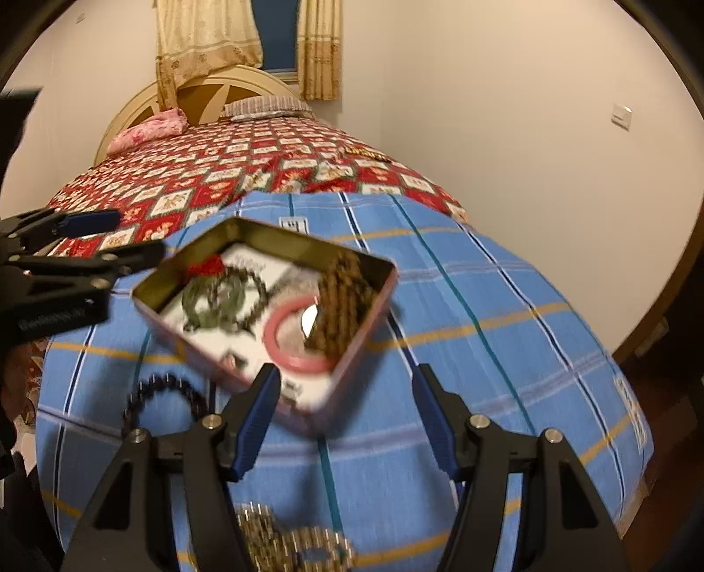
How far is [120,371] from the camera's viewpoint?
17.0 cm

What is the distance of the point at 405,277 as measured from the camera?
0.27 m

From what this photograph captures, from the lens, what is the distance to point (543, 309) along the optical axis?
0.767 ft

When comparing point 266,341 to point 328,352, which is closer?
point 328,352

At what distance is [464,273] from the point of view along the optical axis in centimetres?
27.3

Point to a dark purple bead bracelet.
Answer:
(162, 386)

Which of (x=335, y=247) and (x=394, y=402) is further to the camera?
(x=335, y=247)

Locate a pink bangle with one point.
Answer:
(299,360)

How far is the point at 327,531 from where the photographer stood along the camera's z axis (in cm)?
11.2

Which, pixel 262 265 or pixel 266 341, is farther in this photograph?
pixel 262 265

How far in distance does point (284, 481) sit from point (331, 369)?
0.286ft

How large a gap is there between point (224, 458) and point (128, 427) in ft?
0.50

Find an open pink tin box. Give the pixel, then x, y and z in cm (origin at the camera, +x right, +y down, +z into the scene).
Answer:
(343, 360), at (0.0, 3.4, 15.1)

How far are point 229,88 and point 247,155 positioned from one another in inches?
59.03

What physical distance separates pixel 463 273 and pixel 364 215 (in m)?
0.15

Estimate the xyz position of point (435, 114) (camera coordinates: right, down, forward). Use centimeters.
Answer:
(59.0, -118.9, 135.5)

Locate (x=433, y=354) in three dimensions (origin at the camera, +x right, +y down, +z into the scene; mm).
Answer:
(72, 44, 206)

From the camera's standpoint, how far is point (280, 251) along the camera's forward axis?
11.03 inches

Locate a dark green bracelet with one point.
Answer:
(211, 303)

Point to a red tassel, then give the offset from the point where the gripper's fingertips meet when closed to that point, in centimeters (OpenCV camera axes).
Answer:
[211,266], offset (-12.5, -6.8, 10.3)

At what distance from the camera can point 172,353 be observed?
0.20 meters

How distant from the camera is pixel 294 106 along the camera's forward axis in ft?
4.91

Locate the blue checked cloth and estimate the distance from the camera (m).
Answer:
(484, 352), 0.206 m
